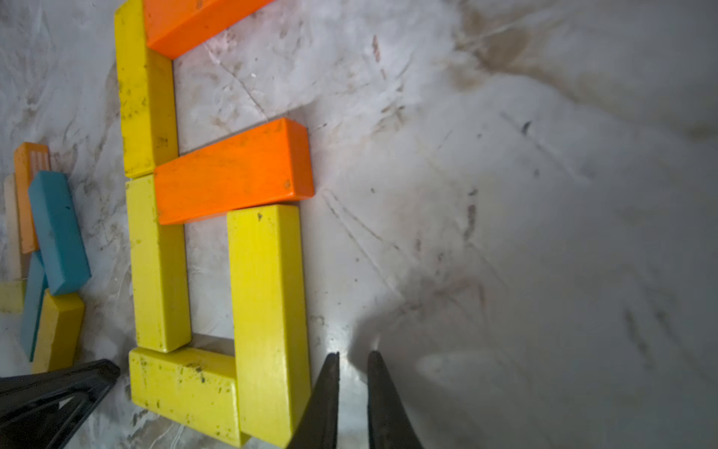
Lining up the fingers on the yellow wooden plank @ x=146, y=78 means moving them 111 millimetres to the left and 92 millimetres up.
In this camera frame, the fingers aim at the orange block @ x=250, y=170 once they move up.
The approach depth from the fingertips to the orange block @ x=250, y=170 is about 37 millimetres.
